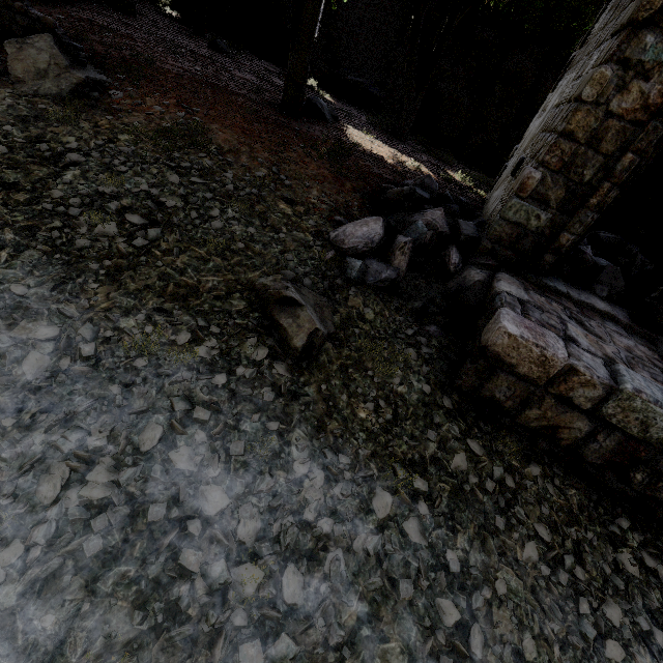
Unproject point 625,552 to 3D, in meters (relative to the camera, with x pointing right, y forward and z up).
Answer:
(3.55, 4.01, -2.68)

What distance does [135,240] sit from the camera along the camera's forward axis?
14.6 feet

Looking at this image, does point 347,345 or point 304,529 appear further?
point 347,345

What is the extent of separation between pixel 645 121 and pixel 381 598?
6.40 metres

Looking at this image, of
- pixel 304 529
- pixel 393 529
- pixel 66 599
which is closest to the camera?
pixel 66 599

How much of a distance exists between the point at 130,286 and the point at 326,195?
4.09 metres

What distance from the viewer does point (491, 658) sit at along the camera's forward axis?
298 cm

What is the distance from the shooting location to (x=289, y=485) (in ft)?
10.8

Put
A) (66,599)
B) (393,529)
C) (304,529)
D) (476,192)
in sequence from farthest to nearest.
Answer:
(476,192) > (393,529) > (304,529) > (66,599)

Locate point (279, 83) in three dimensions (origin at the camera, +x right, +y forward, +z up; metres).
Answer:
(-1.89, 11.97, 8.96)

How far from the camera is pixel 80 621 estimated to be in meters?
2.36

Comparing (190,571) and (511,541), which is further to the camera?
(511,541)

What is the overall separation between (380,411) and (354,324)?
136cm

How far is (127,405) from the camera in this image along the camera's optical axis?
3.29 metres

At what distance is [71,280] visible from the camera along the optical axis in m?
3.90

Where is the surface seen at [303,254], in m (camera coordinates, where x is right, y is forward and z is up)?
(-0.46, 5.41, 1.26)

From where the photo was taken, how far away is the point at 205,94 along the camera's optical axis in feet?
24.2

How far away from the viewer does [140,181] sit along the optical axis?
205 inches

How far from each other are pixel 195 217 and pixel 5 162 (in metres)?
2.59

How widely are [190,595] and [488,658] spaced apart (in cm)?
269

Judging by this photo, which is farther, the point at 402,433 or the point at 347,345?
the point at 347,345

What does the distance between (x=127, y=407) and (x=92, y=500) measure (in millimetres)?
837

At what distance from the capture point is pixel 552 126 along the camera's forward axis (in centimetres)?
542
